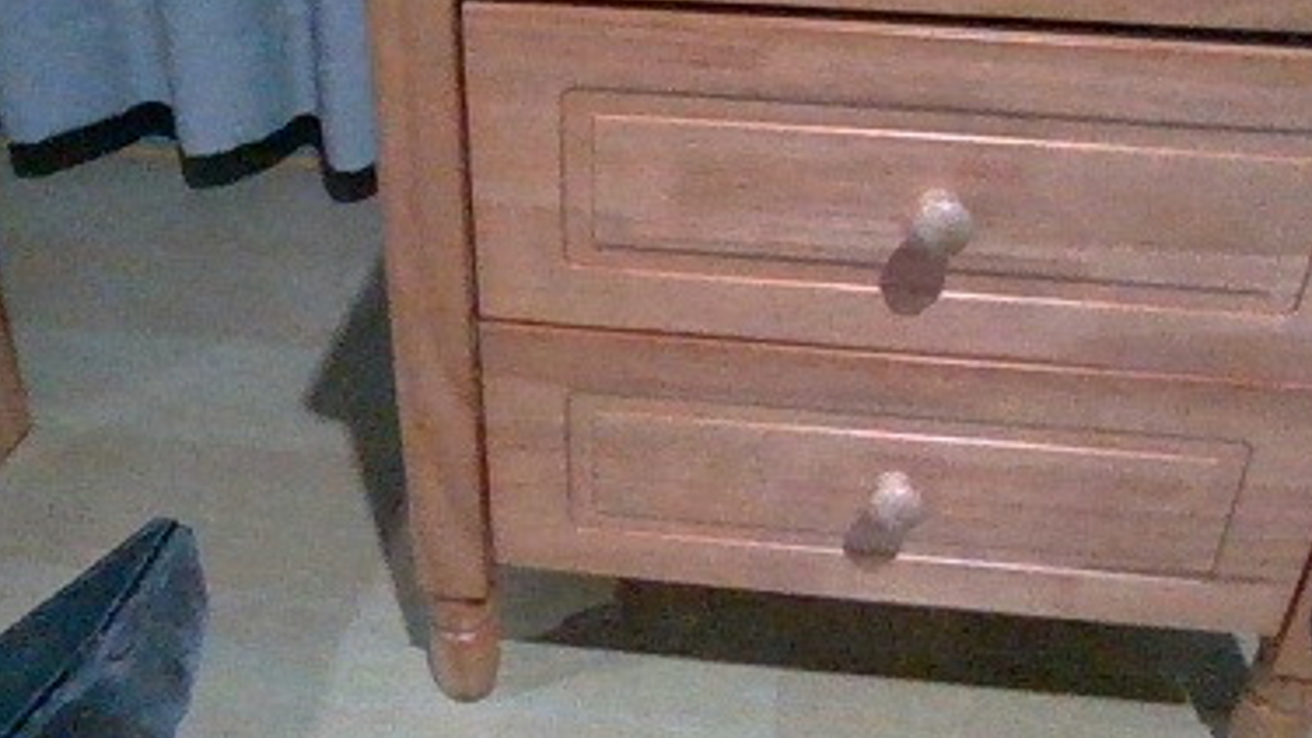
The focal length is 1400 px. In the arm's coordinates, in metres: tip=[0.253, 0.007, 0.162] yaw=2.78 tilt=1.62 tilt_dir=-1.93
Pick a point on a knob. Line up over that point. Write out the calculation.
Knob: at (946, 225)
Spot straight below the gripper: below the picture
Error right in the picture ~ 0.113 m
Error up in the picture ~ 0.389 m
Picture right, in the arm's axes = (cos(yaw), sin(yaw)) = (cos(2.78), sin(2.78)) = (-0.935, 0.354)
Picture up, in the arm's axes = (-sin(yaw), cos(yaw)) = (-0.354, -0.935)
Move = error right * picture right + error up * picture up = 0.113 * (-0.935, 0.354) + 0.389 * (-0.354, -0.935) = (-0.243, -0.324) m
New position = tip + move = (0.253, 0.007) + (-0.243, -0.324) = (0.010, -0.317) m
Distance to move = sqrt((-0.243)**2 + (-0.324)**2) = 0.405 m
Lined up already (within 0.02 m)? 0.405 >= 0.02, so no
